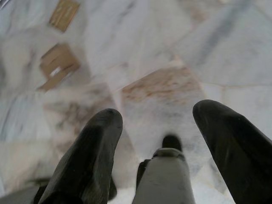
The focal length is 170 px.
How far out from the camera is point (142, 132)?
64.2cm

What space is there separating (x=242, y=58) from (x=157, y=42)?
0.302m

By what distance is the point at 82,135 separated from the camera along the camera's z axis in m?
0.069

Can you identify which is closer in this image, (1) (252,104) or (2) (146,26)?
(1) (252,104)

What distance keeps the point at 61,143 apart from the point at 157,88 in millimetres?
466

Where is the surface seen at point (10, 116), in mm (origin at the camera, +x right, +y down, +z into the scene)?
(-602, 76, 821)

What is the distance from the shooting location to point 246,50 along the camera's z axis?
59.0cm

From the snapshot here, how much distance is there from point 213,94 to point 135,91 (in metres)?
0.281

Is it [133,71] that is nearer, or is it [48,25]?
[133,71]

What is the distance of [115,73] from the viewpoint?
68.9 centimetres

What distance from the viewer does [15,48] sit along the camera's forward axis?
2.740 feet

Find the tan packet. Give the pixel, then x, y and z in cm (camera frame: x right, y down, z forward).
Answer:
(64,14), at (-33.2, -39.9, 79.0)

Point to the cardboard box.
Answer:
[58,65]

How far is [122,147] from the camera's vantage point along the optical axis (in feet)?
2.146

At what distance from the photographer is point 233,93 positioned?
58.9 centimetres

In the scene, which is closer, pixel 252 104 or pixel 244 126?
pixel 244 126

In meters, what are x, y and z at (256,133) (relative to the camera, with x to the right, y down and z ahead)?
(0.045, 0.012, 0.065)

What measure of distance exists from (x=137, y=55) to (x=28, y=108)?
0.567 metres

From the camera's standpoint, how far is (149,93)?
0.650 m
